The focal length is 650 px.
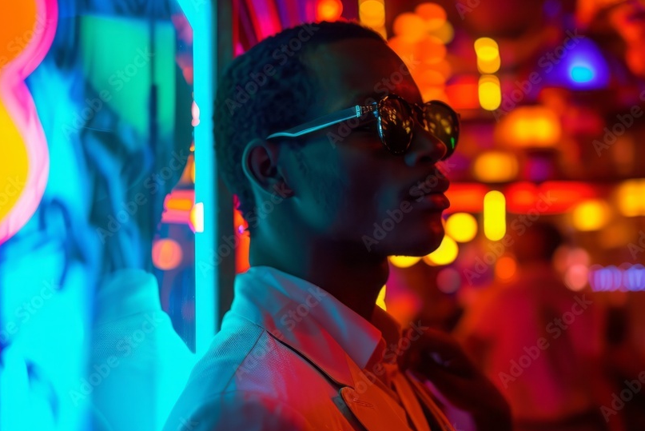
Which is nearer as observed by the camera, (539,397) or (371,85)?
(371,85)

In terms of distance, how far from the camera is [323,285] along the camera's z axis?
1.36 m

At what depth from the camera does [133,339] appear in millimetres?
1461

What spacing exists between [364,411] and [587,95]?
7.20 m

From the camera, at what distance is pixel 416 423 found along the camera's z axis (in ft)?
4.31

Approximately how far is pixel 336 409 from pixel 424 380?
0.72 meters

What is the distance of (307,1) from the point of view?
11.6 feet

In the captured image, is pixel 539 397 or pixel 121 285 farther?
pixel 539 397

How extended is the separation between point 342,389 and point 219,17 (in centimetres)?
139

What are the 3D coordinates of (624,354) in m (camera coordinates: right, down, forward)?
(2.94, 1.35, 6.36)

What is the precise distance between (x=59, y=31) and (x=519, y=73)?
6.88 m

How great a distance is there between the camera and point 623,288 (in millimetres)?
8948

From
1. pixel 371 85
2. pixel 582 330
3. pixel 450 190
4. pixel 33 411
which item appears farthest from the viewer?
pixel 450 190

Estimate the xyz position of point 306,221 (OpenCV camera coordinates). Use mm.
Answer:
(-34, 14, 1376)

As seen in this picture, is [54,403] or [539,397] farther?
[539,397]

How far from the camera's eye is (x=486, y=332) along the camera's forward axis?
370cm

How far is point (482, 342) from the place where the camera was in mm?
3684

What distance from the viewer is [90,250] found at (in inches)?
51.0

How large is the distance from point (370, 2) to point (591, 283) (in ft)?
19.7

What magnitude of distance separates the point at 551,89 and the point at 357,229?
6.60 meters

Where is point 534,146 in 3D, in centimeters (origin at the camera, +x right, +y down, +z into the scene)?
(203, -66, 629)

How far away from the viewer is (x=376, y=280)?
1.43 metres

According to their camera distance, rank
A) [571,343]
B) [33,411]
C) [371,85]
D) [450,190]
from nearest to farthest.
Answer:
1. [33,411]
2. [371,85]
3. [571,343]
4. [450,190]
